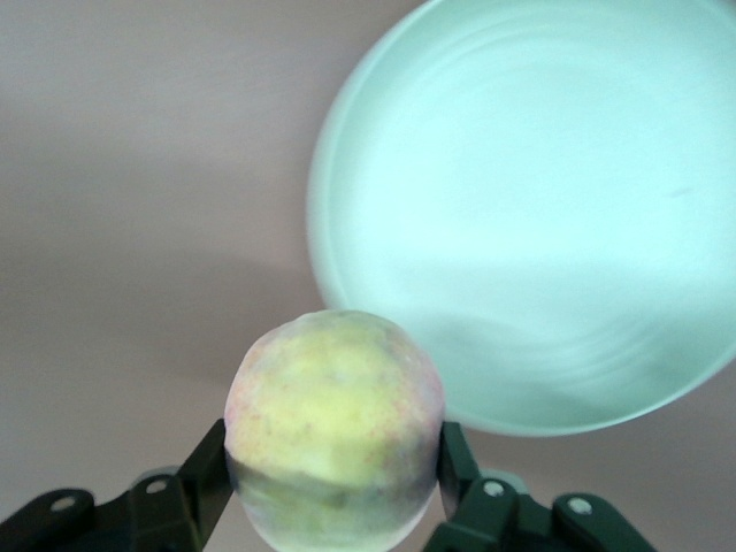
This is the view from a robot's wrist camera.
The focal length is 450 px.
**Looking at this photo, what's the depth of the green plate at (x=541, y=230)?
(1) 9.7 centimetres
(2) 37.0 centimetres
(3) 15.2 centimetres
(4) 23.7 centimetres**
4

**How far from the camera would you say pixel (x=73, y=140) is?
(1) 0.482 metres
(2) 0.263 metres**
2

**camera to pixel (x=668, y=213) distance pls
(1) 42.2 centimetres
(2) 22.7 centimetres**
2

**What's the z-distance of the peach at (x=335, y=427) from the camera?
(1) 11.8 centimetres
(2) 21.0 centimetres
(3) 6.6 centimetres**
1

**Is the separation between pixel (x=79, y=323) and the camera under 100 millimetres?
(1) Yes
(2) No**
2

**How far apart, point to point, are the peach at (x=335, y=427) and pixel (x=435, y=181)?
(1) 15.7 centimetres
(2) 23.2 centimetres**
1

